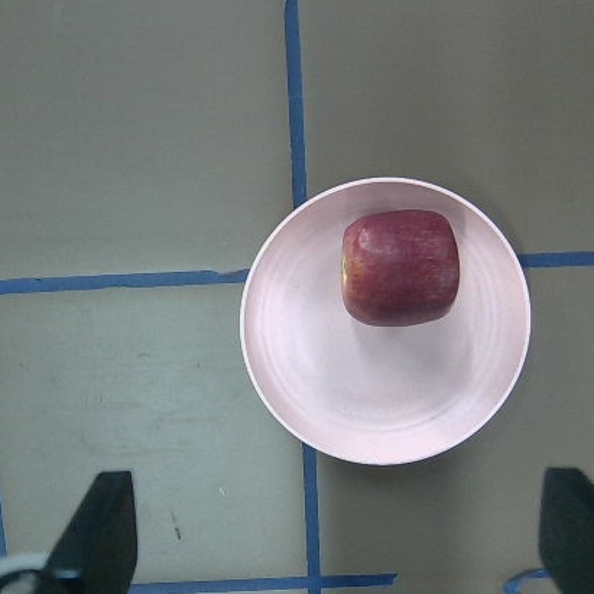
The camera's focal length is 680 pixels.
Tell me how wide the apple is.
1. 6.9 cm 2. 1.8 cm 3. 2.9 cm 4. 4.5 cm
1
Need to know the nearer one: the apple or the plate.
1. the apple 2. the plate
1
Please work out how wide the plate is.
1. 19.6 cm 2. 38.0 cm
1
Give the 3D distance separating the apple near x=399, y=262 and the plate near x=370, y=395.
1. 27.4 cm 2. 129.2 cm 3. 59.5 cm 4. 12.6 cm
4
